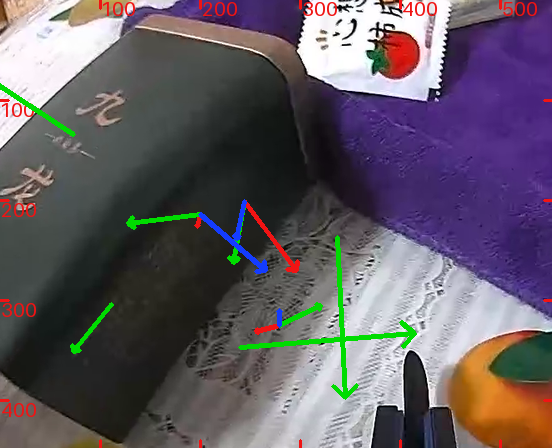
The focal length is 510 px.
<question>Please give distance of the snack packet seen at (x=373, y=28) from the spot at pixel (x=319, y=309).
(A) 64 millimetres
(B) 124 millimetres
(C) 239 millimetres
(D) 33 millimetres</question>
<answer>(B)</answer>
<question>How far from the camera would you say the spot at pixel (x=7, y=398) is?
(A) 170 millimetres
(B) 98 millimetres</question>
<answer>(A)</answer>
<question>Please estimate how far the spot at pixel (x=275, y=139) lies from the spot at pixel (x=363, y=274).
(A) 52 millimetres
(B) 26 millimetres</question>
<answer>(A)</answer>
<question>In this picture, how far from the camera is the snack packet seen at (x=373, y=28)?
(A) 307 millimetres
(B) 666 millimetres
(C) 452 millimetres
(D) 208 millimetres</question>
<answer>(D)</answer>
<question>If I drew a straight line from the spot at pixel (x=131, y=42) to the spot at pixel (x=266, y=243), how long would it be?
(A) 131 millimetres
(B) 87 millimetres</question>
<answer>(B)</answer>
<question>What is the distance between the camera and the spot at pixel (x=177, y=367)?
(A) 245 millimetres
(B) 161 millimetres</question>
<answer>(B)</answer>
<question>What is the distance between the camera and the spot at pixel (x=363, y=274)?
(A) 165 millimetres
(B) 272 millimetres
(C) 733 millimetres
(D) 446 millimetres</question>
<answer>(A)</answer>
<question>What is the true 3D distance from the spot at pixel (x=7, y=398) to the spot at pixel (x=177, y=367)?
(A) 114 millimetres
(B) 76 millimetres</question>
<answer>(B)</answer>
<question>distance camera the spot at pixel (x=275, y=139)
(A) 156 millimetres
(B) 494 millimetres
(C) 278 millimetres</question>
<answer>(A)</answer>
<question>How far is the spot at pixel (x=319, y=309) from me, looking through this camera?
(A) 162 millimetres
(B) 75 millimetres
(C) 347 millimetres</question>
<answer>(A)</answer>
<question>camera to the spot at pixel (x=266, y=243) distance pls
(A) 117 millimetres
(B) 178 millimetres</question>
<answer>(B)</answer>
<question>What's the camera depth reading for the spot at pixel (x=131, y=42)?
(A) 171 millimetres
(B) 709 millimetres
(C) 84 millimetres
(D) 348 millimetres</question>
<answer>(A)</answer>
